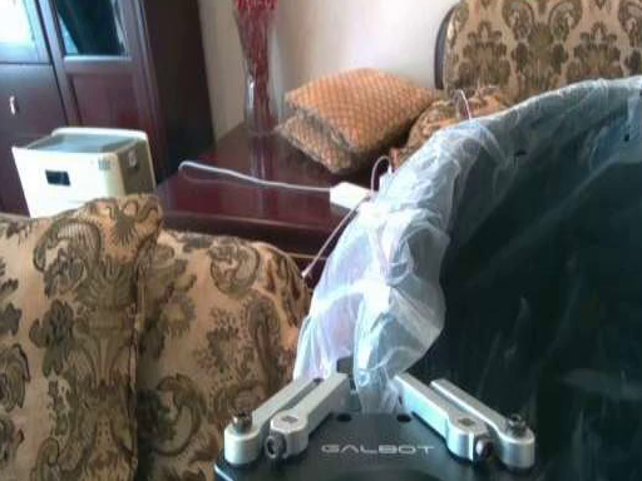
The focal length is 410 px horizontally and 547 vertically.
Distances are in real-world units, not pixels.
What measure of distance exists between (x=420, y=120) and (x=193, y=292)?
984 millimetres

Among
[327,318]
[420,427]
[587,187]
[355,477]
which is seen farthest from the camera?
[587,187]

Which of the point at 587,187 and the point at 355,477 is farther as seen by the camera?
the point at 587,187

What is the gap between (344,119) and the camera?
4.527 ft

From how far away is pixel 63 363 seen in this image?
0.570m

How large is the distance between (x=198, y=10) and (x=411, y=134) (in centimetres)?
117.9

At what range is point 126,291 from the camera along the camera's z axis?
613 mm

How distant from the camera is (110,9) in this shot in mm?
1665

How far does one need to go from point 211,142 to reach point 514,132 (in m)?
2.063

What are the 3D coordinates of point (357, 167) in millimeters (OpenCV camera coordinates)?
(124, -185, 1363)

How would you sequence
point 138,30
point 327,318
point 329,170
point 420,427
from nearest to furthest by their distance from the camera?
point 420,427 < point 327,318 < point 329,170 < point 138,30

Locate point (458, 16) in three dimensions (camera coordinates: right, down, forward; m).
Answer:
(0.489, -0.600, 1.418)

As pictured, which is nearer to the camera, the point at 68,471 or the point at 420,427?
the point at 420,427

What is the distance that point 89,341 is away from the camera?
0.580 meters

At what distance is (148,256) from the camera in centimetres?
65.4

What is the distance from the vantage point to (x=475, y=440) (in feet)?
0.376

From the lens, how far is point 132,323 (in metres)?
0.613

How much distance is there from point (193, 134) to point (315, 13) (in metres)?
0.714

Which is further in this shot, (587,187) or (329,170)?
(329,170)

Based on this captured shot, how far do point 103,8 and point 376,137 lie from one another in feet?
3.917

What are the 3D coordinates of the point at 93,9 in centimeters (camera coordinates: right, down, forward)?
(-92.3, -70.5, 168.7)

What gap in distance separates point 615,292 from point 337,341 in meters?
0.189

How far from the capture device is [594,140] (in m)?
0.207
